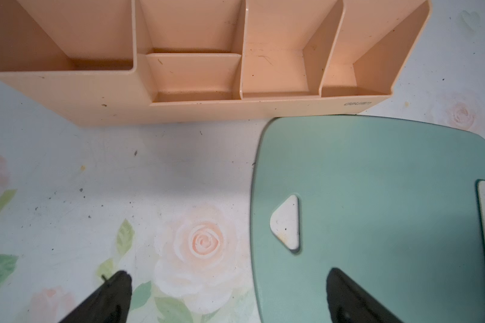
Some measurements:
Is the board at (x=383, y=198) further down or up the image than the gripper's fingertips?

up

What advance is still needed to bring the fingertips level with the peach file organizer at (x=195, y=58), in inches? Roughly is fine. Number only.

5

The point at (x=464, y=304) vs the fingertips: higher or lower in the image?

lower

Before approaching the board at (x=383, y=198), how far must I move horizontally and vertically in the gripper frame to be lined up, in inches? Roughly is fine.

right 7 and down 3

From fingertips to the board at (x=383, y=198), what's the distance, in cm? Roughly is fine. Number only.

24

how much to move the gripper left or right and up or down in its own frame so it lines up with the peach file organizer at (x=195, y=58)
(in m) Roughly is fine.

left 0.03 and up 0.08

